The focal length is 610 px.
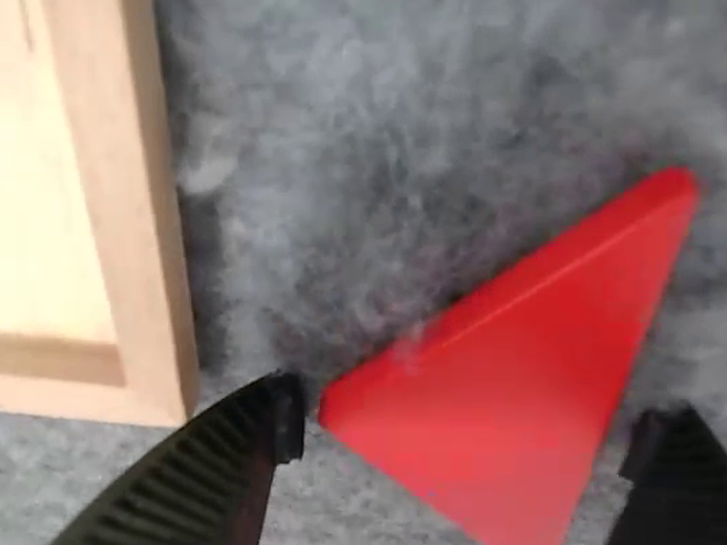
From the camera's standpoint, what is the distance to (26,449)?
13.8cm

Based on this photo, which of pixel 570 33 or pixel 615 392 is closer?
pixel 570 33

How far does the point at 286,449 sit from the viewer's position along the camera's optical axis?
119 millimetres

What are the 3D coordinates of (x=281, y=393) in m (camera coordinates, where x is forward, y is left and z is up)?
(0.116, 0.016, -0.023)

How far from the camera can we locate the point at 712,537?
84 mm

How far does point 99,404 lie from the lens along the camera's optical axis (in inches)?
4.68

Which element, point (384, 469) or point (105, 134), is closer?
point (105, 134)

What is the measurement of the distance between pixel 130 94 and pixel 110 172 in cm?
1.3

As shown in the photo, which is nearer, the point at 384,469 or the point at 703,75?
the point at 703,75

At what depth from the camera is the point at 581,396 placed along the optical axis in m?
0.113

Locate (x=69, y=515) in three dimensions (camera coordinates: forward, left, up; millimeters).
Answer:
(153, 74, -62)

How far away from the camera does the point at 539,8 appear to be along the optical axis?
79 mm

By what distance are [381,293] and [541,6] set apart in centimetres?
5.2

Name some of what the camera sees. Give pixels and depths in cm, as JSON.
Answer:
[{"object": "red triangle", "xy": [518, 388], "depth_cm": 11.3}]

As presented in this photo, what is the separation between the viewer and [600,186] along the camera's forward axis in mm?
94

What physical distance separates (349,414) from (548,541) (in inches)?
2.28

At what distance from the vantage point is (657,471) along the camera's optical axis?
0.098m

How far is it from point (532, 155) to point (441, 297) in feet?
0.097
